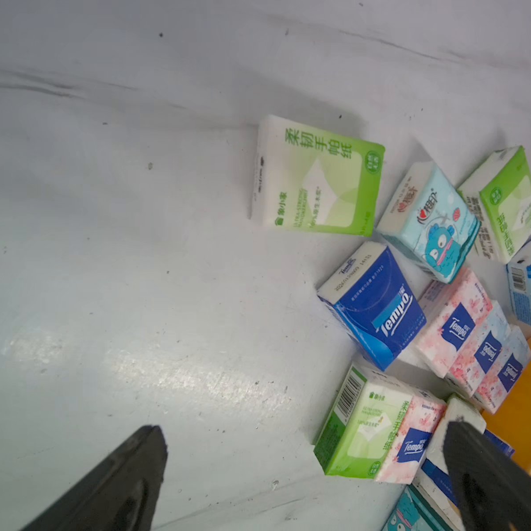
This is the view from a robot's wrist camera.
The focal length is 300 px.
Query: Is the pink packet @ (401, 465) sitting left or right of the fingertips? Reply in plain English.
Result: Relative to the gripper, the pink packet @ (401, 465) is on the right.
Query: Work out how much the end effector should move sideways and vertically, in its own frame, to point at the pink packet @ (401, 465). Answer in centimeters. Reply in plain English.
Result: The in-plane displacement from the gripper axis to the pink packet @ (401, 465) amounts to 9.1 centimeters right and 16.4 centimeters down.
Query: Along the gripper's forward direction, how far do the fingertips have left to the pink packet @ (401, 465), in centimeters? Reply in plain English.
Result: To be level with the pink packet @ (401, 465), the gripper must still advance 8.9 centimeters.
